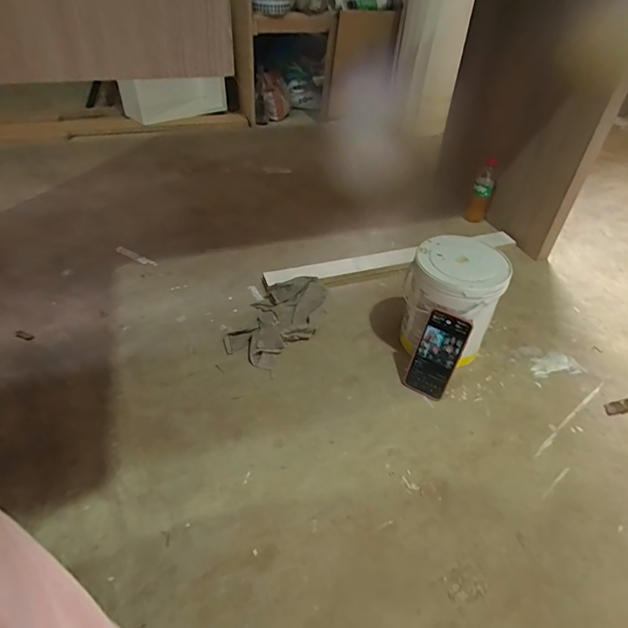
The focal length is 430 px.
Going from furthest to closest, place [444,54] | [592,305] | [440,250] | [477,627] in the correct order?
[444,54], [592,305], [440,250], [477,627]

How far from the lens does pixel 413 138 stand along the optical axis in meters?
1.757

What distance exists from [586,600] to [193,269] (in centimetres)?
94.4

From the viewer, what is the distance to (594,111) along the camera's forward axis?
907 mm

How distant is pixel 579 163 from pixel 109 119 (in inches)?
63.94

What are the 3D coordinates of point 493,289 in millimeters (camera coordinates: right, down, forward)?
(307, -42, 740)

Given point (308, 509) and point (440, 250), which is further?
point (440, 250)

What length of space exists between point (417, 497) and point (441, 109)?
4.850ft

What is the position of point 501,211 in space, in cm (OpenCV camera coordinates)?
(51.8, -28.4, 120.1)

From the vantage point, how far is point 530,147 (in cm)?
107.4

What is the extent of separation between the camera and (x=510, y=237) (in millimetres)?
1188

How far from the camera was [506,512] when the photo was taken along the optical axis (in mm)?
651

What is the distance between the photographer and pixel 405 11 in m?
1.581

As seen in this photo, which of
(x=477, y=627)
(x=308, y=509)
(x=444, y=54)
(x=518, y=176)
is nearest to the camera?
(x=477, y=627)

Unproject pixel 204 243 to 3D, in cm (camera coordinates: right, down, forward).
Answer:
(-30.5, -19.5, 120.5)

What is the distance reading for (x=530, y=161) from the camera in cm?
108.3

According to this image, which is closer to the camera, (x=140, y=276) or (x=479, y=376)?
(x=479, y=376)

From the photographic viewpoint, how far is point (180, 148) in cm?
153.0

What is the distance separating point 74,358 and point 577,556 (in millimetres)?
899

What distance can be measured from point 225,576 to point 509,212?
1.083 meters

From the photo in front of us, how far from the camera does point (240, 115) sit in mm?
1805

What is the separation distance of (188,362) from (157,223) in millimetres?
516

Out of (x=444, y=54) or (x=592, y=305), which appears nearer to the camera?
(x=592, y=305)
